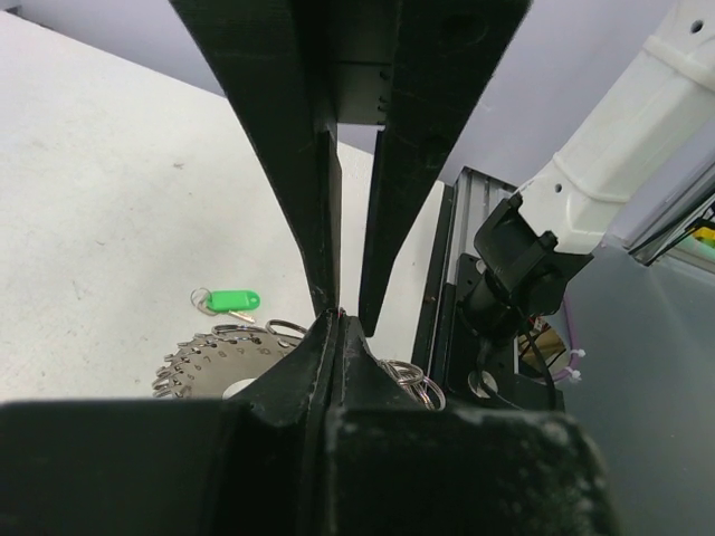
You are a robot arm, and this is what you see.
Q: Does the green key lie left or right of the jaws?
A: left
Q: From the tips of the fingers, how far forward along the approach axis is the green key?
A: 0.149 m
